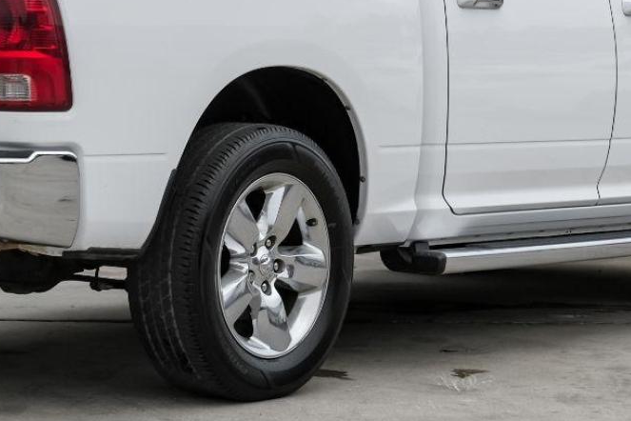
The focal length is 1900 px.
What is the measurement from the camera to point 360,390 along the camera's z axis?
6444 millimetres

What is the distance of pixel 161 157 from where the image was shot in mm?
5658

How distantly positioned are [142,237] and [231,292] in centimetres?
48

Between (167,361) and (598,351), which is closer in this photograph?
(167,361)

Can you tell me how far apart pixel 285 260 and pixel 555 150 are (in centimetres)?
142

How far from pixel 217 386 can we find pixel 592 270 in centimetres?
449

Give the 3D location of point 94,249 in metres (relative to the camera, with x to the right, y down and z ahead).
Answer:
(-0.64, 0.11, 5.53)

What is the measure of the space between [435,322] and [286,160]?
219 centimetres

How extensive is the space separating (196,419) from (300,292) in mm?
610

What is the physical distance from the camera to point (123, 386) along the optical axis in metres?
6.49

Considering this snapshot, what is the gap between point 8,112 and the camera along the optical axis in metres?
5.33

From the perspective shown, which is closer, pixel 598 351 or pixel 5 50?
pixel 5 50

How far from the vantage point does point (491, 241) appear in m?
7.15

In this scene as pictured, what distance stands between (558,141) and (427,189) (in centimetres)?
68

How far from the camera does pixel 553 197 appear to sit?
7227mm

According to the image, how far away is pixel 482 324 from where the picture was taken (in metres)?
8.02

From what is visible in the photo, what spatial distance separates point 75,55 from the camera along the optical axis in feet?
17.6

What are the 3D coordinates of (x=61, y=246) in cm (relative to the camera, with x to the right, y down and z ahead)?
(-73, 10, 545)

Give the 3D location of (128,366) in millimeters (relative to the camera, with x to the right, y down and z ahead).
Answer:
(-677, 561, 6888)

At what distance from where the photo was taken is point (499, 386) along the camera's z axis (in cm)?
656
